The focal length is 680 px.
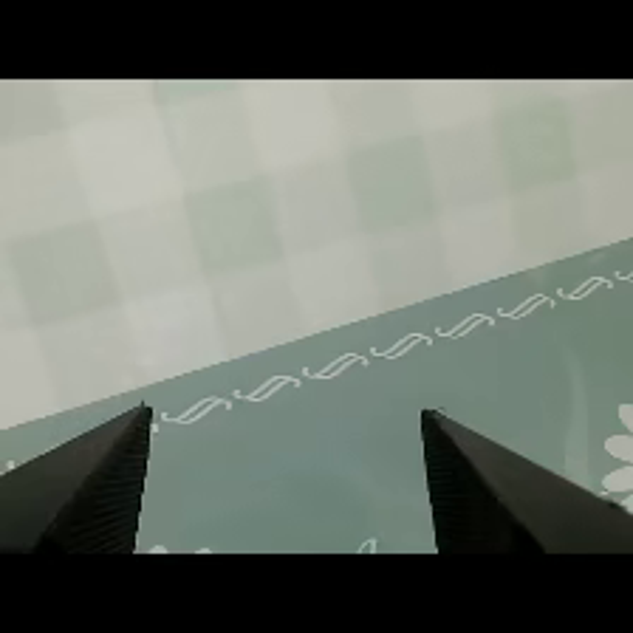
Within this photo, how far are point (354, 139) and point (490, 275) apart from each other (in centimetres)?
9.7

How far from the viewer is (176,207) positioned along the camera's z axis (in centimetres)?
30.4

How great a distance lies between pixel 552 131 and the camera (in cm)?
34.3

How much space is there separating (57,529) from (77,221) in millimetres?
236

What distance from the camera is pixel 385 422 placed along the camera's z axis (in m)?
0.340

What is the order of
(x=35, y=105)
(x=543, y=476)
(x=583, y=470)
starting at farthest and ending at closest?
(x=583, y=470), (x=35, y=105), (x=543, y=476)

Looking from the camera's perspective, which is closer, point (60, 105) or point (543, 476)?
point (543, 476)

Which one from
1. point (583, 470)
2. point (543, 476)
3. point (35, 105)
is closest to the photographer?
point (543, 476)

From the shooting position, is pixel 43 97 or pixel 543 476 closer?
pixel 543 476

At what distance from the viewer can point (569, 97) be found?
34.2cm

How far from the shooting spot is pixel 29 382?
299 millimetres

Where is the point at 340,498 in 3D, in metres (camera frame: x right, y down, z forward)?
(0.023, 0.086, 0.339)

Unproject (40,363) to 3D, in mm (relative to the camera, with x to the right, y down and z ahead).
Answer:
(-112, 16, 299)

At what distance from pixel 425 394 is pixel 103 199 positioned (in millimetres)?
181

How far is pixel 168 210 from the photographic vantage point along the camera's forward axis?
0.303 m

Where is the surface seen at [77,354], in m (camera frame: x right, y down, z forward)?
(-0.097, 0.012, 0.302)

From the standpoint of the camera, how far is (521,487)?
8.9 cm

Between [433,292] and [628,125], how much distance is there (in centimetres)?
13.7

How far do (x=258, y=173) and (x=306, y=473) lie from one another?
14.5 centimetres

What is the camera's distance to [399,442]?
0.343 metres

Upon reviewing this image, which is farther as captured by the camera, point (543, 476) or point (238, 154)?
point (238, 154)

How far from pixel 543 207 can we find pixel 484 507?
0.945 ft

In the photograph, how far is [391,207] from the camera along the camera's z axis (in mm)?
327
